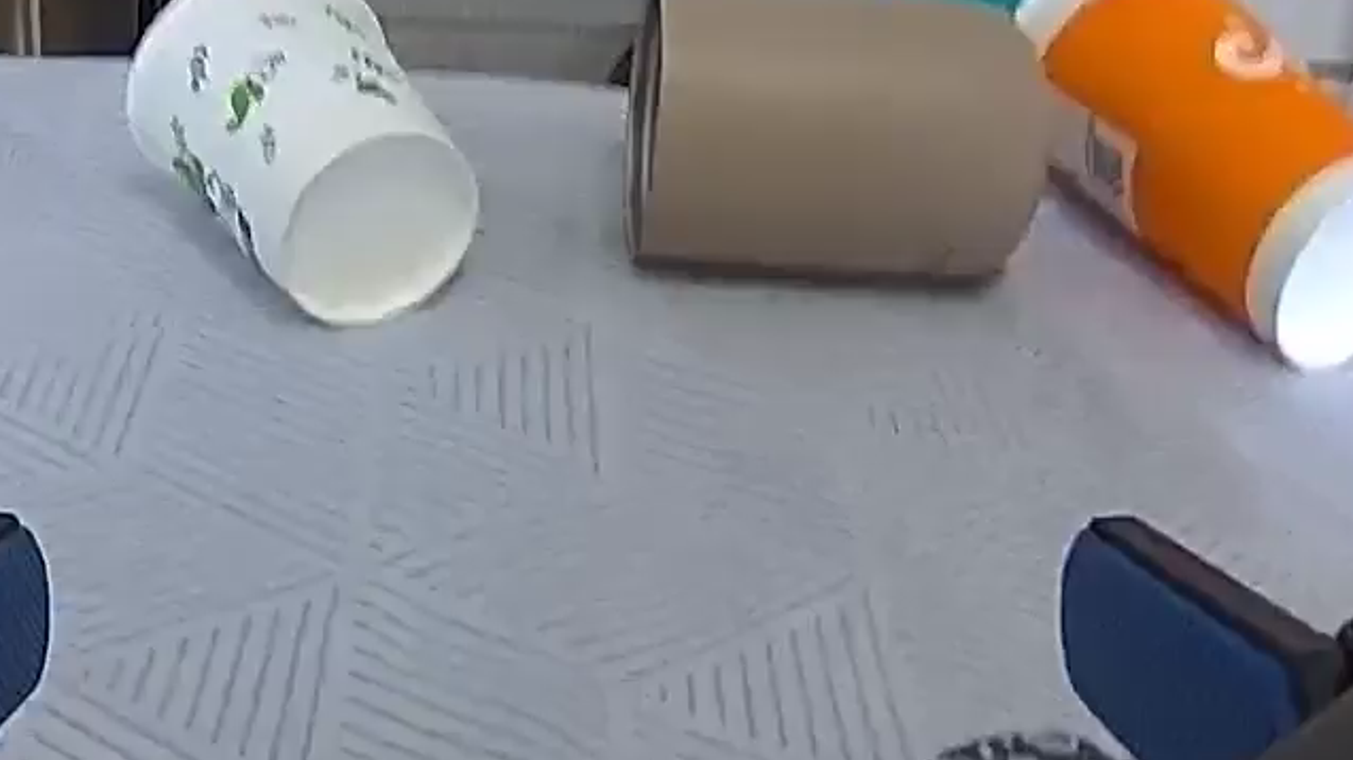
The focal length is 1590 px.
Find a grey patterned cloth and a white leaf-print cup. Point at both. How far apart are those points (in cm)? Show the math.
Grey patterned cloth: at (583, 608), depth ≈ 28.6 cm
White leaf-print cup: at (277, 100), depth ≈ 36.8 cm
Gap in the image plane ≈ 11.9 cm
Depth gap = 36.8 - 28.6 = 8.2 cm
Total distance = √(gap in the image plane² + depth gap²) = √(11.9² + 8.2²) = 14.5 cm
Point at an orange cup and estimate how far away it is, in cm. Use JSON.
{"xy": [1196, 128], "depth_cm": 41.1}
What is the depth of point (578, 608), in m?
0.285
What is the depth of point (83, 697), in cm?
24.9
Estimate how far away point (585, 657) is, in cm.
27.3
